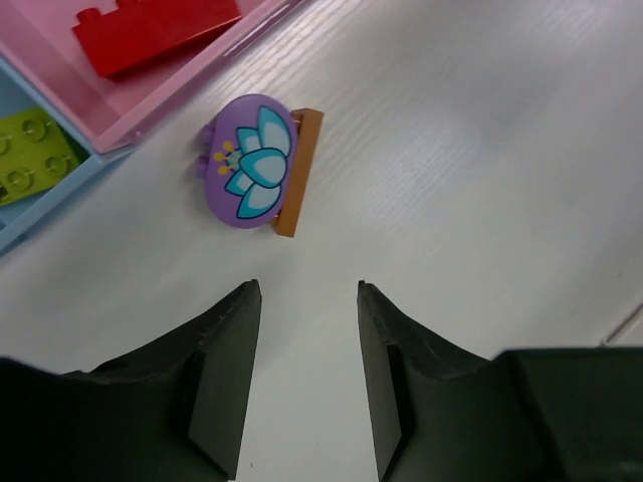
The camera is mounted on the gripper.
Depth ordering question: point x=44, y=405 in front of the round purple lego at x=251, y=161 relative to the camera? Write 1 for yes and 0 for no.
1
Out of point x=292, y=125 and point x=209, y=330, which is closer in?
point x=209, y=330
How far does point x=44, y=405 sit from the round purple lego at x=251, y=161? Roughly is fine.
0.15 m
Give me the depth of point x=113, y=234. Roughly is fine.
0.20 m
